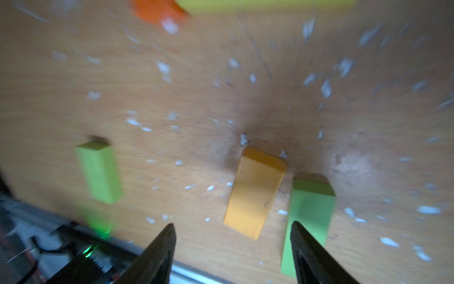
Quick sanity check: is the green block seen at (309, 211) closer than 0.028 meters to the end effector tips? No.
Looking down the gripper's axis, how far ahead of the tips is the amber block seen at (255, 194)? Approximately 0.017 meters.
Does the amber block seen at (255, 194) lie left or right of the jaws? Right.
